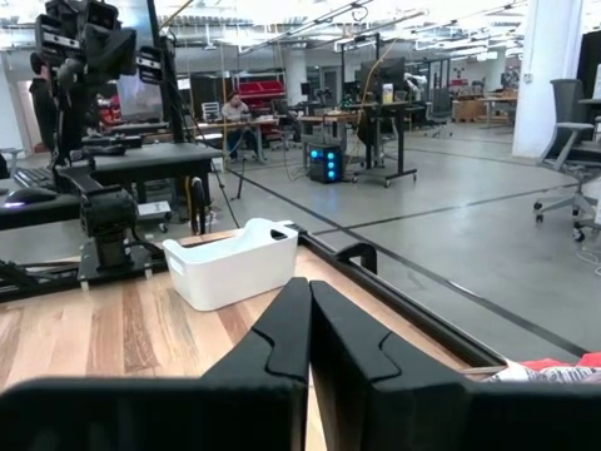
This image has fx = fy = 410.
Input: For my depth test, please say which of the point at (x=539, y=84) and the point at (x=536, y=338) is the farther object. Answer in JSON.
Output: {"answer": "point at (x=539, y=84)"}
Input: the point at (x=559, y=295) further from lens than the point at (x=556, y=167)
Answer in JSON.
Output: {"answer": false}
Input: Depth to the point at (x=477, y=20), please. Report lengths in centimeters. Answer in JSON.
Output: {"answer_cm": 579}
